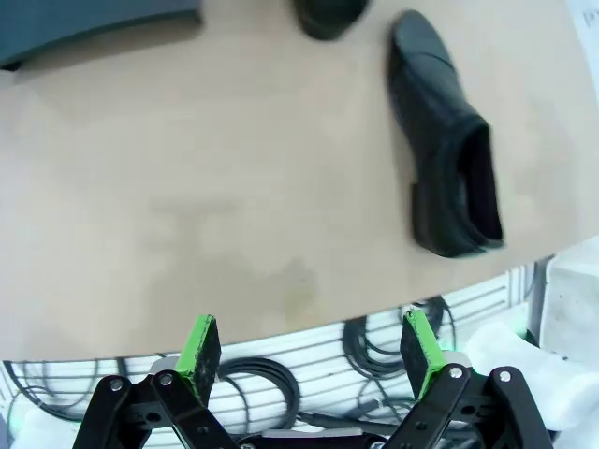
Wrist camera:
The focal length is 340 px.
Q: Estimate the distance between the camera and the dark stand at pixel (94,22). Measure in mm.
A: 214
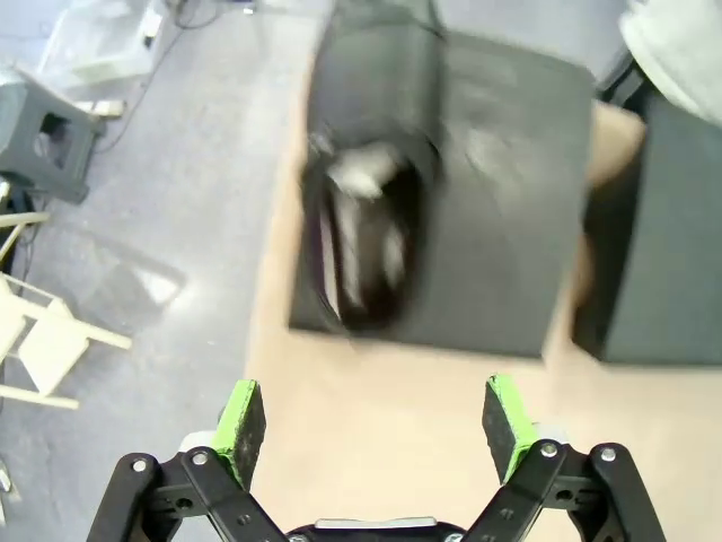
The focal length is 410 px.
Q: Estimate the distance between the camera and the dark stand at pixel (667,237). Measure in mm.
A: 281
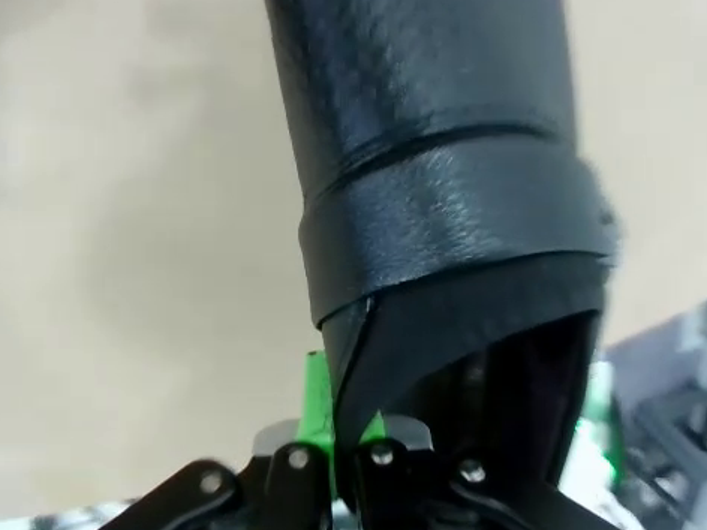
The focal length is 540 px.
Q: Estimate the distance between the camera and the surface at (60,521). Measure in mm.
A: 486
